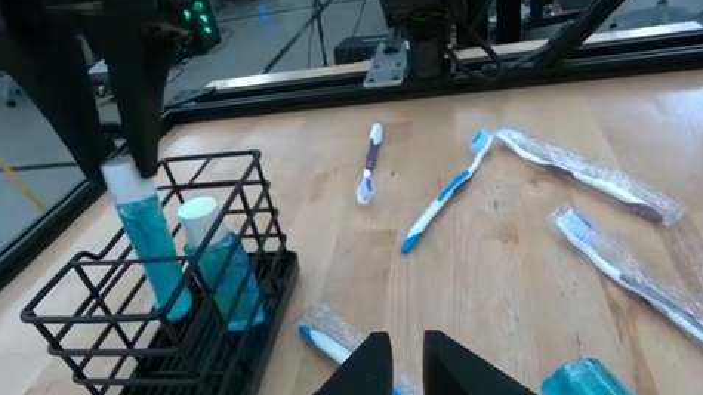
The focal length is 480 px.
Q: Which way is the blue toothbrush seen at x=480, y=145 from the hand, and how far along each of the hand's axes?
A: right: 10.7 centimetres, up: 0.5 centimetres, forward: 37.8 centimetres
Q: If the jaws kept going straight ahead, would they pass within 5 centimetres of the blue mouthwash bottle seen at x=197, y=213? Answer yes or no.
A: no
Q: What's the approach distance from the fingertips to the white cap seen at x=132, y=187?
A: 14.0 centimetres
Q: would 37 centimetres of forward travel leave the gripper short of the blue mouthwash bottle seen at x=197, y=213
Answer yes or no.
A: no
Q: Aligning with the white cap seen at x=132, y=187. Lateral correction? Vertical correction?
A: left: 12.3 centimetres, up: 1.0 centimetres
